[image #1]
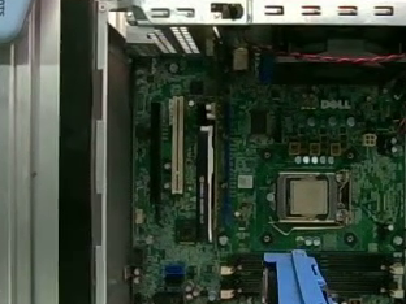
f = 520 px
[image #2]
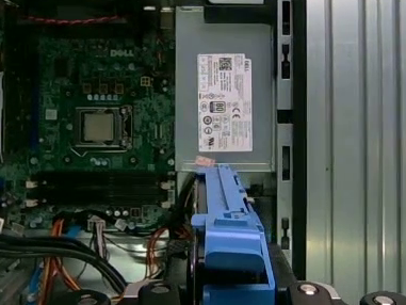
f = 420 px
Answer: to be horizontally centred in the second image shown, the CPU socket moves right.
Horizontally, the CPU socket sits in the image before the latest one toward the right.
